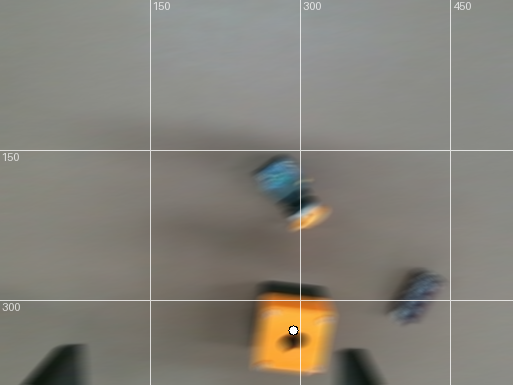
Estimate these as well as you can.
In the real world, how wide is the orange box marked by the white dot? approx. 7.6 centimetres
